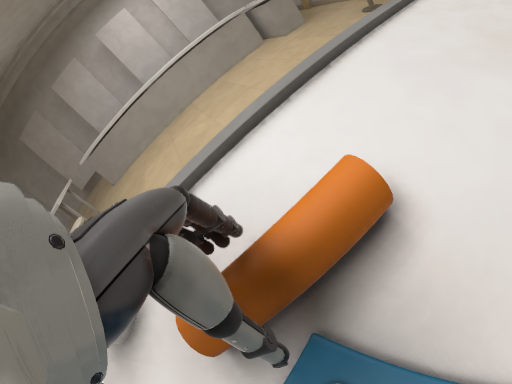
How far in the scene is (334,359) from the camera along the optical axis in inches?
4.62

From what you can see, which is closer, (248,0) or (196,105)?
(196,105)

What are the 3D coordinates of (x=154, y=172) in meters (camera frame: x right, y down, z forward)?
(-1.300, -0.250, 2.827)

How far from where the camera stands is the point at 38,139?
3.745 m

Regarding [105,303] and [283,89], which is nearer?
[105,303]

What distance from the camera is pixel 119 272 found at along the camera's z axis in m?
0.052

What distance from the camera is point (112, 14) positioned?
11.735 feet

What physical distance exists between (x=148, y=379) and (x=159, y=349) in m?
0.044

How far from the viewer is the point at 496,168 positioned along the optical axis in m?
0.120

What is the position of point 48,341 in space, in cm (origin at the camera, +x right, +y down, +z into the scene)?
(-3.2, 2.3, 2.1)

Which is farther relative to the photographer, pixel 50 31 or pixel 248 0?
pixel 248 0

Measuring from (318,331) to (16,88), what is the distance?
7030mm

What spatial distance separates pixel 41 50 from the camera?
310.8 centimetres

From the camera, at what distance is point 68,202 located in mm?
5122

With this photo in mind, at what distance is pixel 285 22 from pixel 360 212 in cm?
422.3

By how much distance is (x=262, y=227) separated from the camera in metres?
0.234

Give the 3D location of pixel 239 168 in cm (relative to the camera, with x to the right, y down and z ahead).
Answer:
(-2.2, -3.2, 31.8)

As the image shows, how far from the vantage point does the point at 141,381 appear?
191mm

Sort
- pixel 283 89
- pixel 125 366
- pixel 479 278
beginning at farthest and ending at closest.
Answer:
pixel 283 89 → pixel 125 366 → pixel 479 278

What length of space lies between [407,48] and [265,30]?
4.383 m

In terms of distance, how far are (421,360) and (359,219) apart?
104mm

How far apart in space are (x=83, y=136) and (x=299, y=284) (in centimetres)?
637.9

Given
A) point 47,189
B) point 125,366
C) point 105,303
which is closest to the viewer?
point 105,303
